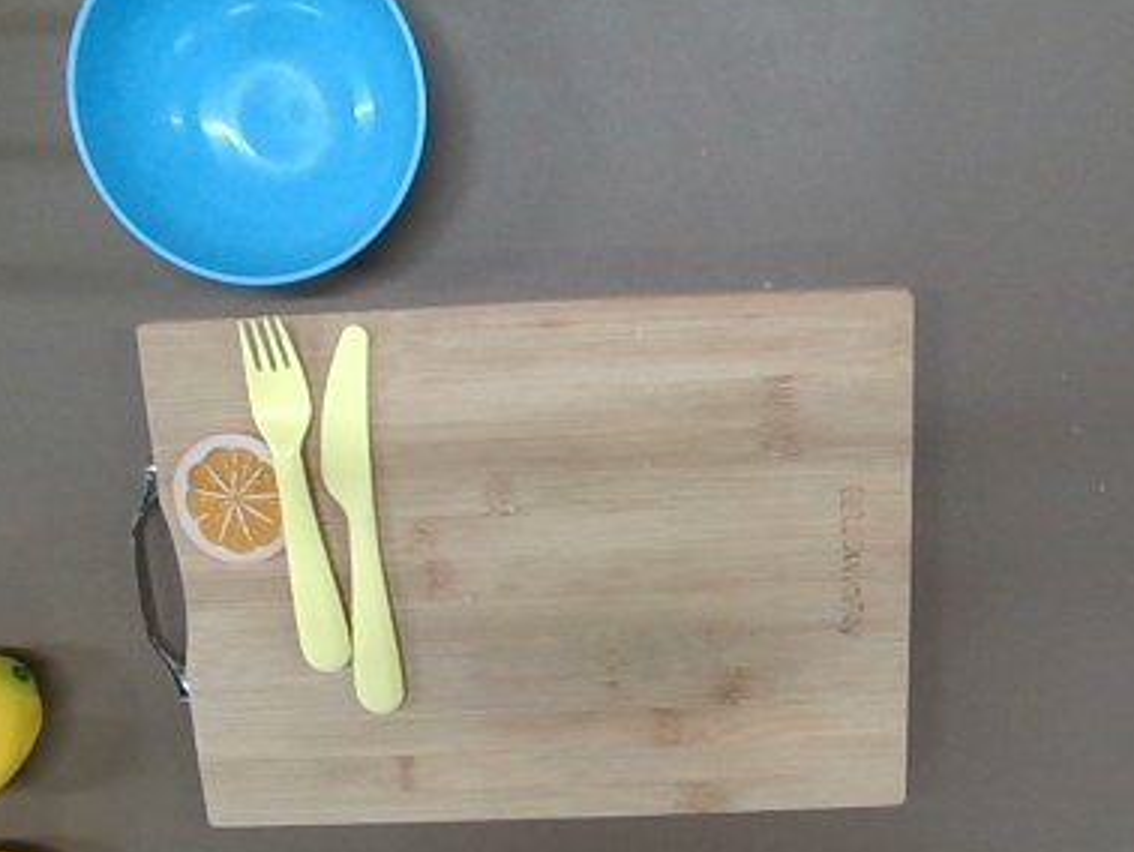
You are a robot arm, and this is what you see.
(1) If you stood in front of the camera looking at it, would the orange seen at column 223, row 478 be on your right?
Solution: yes
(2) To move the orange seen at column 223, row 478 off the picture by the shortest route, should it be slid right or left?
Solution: left
